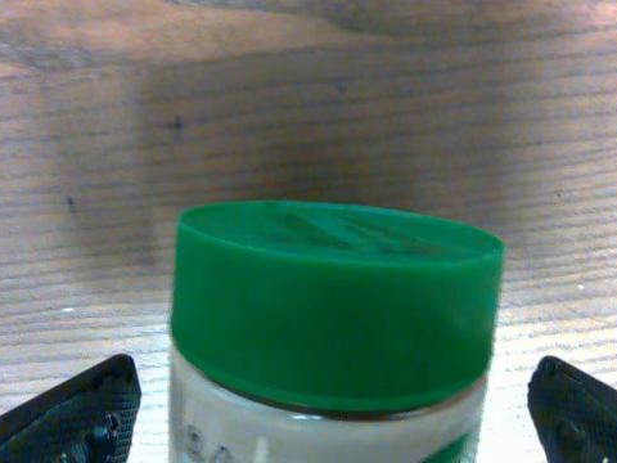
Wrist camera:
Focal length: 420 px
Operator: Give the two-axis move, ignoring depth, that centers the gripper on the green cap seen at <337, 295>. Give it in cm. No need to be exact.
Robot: Right 0 centimeters, up 3 centimeters.
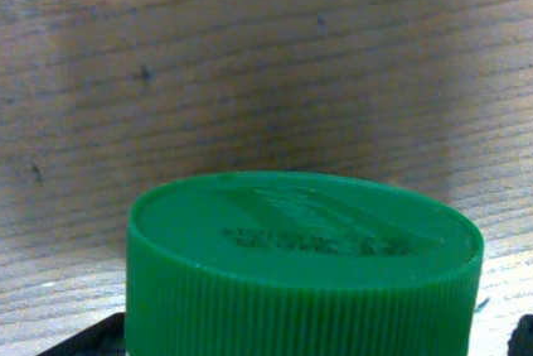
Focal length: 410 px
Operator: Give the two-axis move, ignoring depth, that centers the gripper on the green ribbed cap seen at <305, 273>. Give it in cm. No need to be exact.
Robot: Left 0 centimeters, up 3 centimeters.
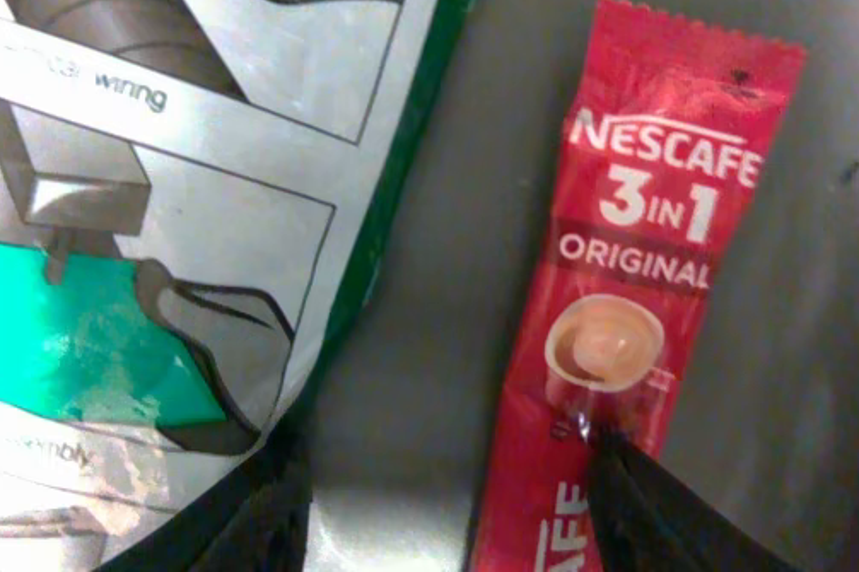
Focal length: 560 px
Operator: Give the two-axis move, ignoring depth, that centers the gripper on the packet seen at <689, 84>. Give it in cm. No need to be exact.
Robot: Right 3 centimeters, up 6 centimeters.
